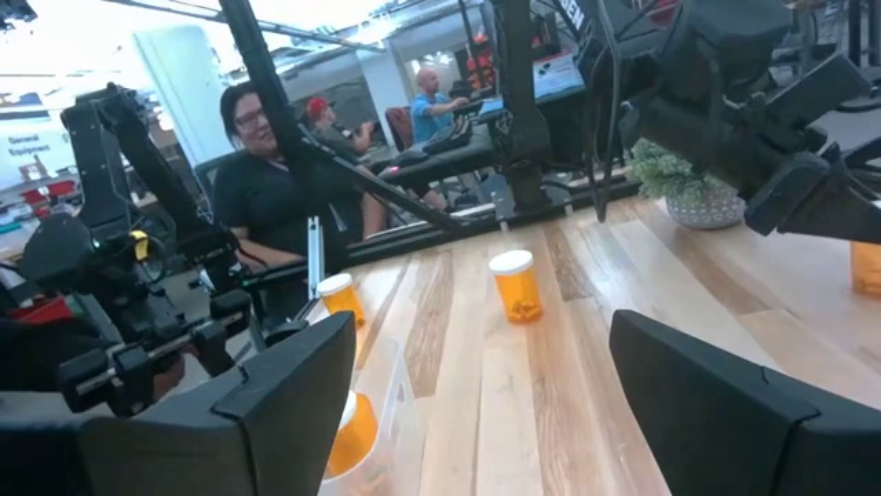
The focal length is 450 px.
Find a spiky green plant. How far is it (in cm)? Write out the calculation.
Position in the image: (671, 179)
Edges: (630, 160), (704, 197)
Size in pixels = √((704 − 630)² + (197 − 160)²) = 83 px
True size ≈ 8.8 cm
Distance = focal length × true size / size in pixels = 450 × 8.8 / 83 = 47.7 cm
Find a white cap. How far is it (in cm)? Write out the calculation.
Position in the image: (512, 262)
Edges: (490, 270), (531, 256)
Size in pixels = √((531 − 490)² + (270 − 256)²) = 43 px
True size ≈ 4.4 cm
Distance = focal length × true size / size in pixels = 450 × 4.4 / 43 = 46.0 cm
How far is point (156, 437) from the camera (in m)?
0.044
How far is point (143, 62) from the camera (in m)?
3.525
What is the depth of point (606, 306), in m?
0.445
